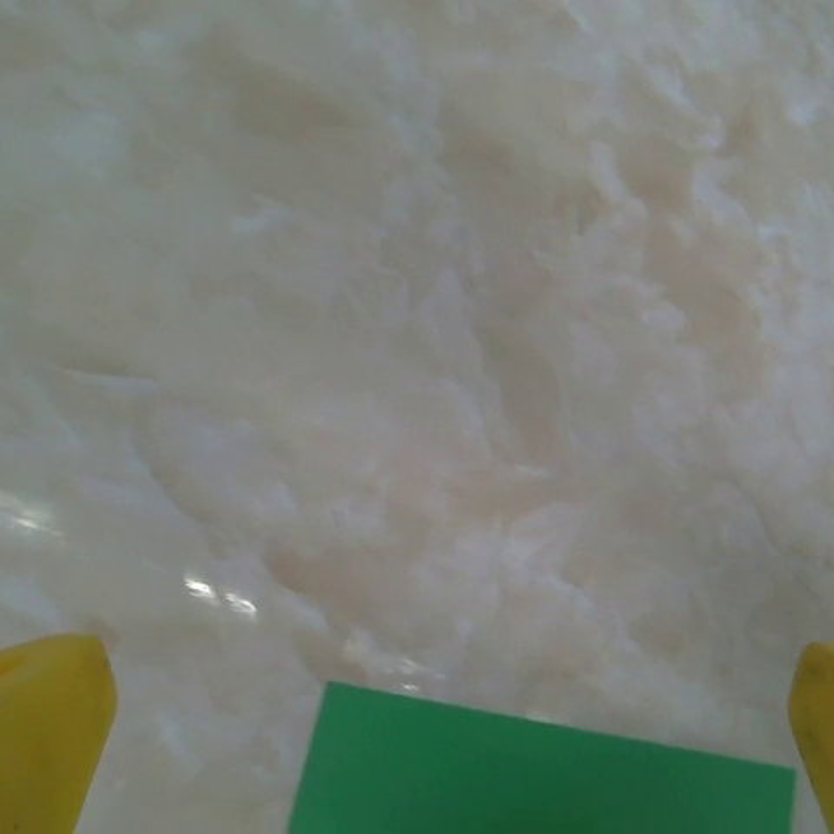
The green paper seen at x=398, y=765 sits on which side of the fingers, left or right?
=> Left.
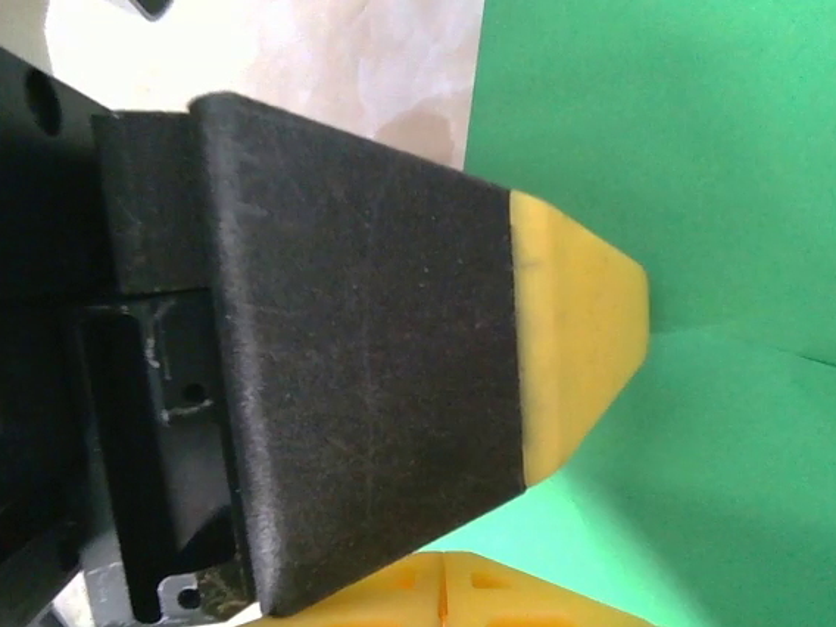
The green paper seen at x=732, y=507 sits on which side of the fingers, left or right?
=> Right.
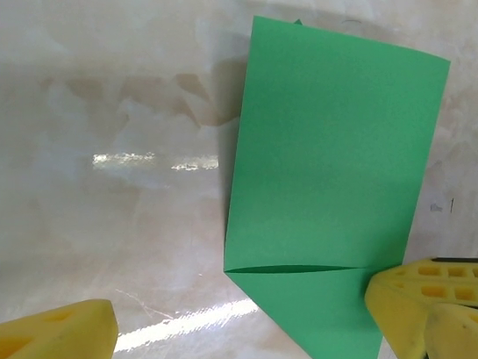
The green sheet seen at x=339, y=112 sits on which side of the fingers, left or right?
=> Right.
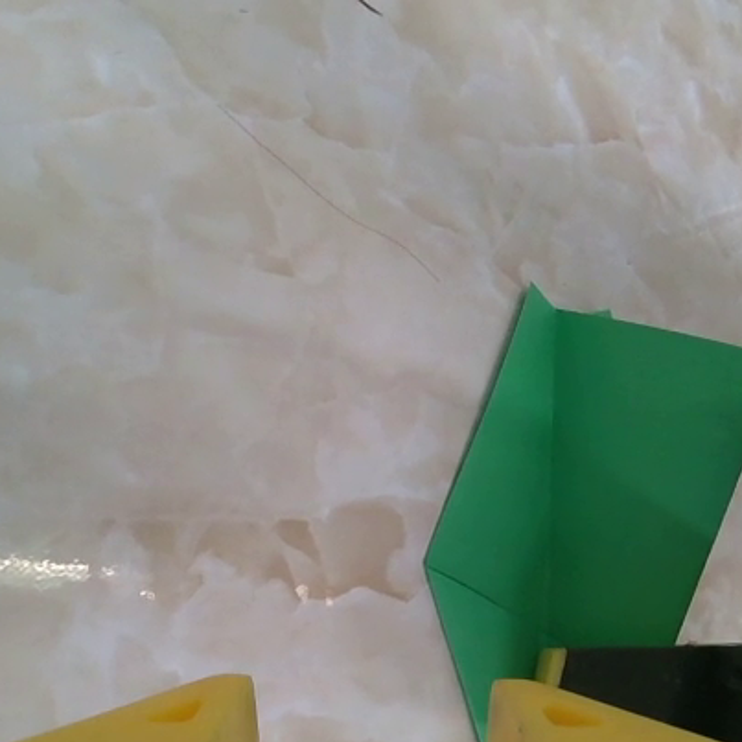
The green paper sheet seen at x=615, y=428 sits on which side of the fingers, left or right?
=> Right.
